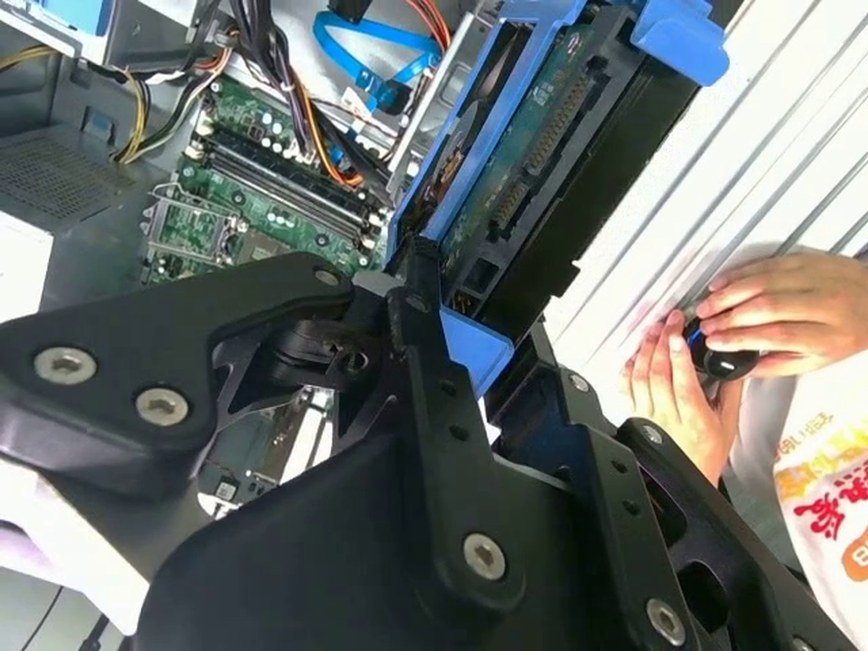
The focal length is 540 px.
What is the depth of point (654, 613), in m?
0.066
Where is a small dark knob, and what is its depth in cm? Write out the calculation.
Pixel: (719, 365)
Edges: (685, 337), (747, 372)
Apparent size = √((747 - 685)² + (372 - 337)²) = 71 px
True size ≈ 5.9 cm
Distance = focal length × true size / apparent size = 540 × 5.9 / 71 = 44.9 cm
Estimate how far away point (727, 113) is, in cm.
41.5
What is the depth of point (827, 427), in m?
0.609
